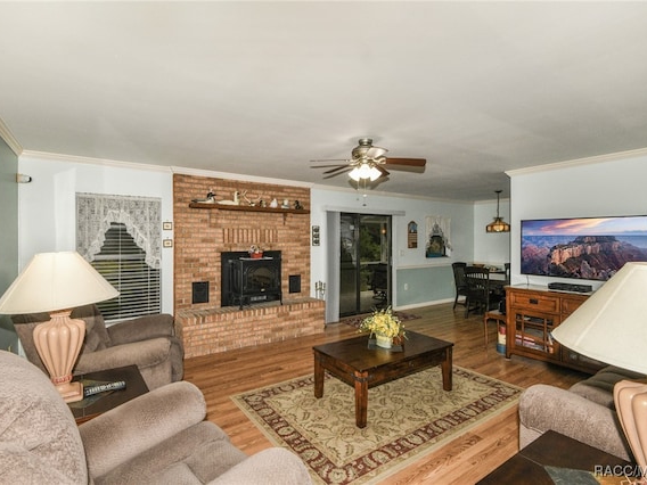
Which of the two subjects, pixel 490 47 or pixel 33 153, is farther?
pixel 33 153

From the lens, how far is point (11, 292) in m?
1.63

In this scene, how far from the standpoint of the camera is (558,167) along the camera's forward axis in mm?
4263

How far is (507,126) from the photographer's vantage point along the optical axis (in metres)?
2.92

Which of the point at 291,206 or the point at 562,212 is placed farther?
the point at 291,206

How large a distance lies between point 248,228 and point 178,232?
0.98 m

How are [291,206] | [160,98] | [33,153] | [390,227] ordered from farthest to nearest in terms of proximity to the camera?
[390,227]
[291,206]
[33,153]
[160,98]

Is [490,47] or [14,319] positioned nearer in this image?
[490,47]

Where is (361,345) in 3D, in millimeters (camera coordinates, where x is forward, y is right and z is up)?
(3120, 340, -929)

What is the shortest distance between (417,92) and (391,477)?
7.80 feet

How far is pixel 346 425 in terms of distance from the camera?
263 centimetres

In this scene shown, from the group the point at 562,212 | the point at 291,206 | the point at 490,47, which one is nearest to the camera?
the point at 490,47

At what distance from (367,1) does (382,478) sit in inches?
96.7

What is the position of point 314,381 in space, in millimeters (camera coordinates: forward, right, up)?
(3063, -79, -1239)

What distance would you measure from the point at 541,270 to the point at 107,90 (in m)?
4.78

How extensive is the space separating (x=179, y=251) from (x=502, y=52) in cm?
405

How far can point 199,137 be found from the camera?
3125 millimetres

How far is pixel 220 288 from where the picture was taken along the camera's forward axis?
4.80 meters

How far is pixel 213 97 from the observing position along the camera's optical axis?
2.27 metres

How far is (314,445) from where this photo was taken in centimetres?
238

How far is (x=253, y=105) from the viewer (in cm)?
241

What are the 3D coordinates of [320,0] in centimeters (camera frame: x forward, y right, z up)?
(134, -1, 94)

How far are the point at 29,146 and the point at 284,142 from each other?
2566mm
